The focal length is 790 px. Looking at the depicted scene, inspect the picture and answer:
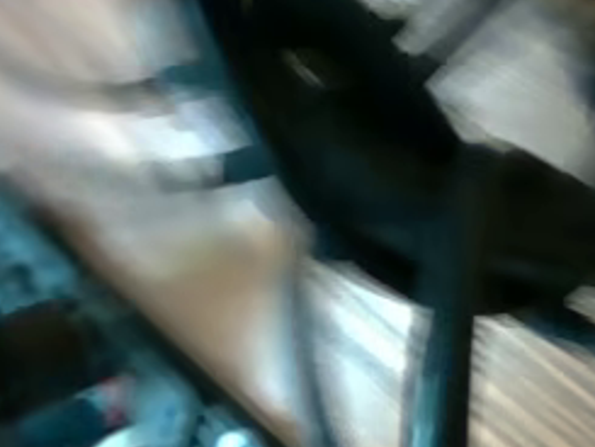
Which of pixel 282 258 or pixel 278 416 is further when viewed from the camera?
pixel 278 416

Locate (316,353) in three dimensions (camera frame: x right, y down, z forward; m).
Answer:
(0.012, 0.070, 0.427)

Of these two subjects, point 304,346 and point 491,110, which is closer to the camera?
point 491,110

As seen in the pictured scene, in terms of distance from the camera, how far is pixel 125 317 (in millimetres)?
527

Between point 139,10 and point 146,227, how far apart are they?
0.127 meters

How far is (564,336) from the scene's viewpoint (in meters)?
0.298

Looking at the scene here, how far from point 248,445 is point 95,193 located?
0.192m

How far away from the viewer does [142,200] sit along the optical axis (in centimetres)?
50.0

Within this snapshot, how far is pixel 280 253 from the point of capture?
42.7cm

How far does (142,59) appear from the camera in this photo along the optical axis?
46.4 centimetres

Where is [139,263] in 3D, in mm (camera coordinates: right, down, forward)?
(-96, 26, 521)

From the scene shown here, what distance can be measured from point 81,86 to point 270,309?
18.6cm

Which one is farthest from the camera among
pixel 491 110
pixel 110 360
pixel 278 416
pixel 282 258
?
pixel 110 360

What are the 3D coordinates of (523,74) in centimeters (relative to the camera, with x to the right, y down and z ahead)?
(8.8, -5.9, 30.1)

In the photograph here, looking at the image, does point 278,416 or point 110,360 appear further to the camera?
point 110,360

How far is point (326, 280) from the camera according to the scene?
0.407 metres

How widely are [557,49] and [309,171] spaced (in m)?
0.132

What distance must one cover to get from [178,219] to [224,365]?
0.301 ft

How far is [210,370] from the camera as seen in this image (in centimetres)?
50.0

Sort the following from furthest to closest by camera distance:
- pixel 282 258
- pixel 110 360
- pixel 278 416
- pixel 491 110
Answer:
pixel 110 360 → pixel 278 416 → pixel 282 258 → pixel 491 110

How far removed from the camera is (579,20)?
0.915ft

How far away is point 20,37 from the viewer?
54.4cm

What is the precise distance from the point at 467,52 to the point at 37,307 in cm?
32.4
